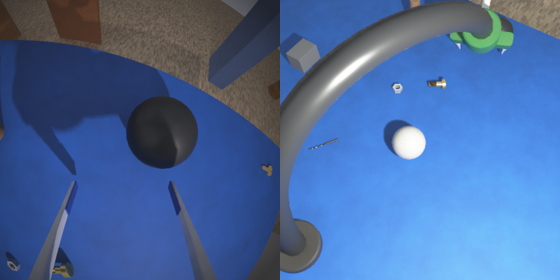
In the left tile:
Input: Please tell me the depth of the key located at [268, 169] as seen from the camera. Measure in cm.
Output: 20 centimeters, roughly.
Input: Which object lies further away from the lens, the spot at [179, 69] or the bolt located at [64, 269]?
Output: The farther one is the spot at [179, 69].
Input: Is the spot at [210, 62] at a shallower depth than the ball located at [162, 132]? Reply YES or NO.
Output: NO
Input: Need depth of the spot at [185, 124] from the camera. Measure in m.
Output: I'd estimate 0.10 meters.
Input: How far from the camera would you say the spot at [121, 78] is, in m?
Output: 0.17 meters from the camera.
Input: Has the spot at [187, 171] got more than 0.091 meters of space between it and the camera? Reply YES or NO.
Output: YES
